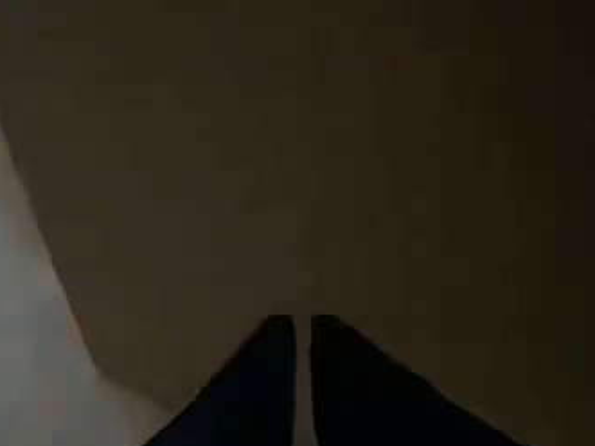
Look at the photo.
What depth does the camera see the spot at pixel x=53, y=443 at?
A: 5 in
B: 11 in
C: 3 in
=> B
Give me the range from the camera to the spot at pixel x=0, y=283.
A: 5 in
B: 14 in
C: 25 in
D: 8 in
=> B
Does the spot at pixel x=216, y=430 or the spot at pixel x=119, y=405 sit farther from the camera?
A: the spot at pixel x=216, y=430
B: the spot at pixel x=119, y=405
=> B
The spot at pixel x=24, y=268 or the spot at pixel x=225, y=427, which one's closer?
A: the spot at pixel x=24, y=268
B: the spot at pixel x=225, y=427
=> B
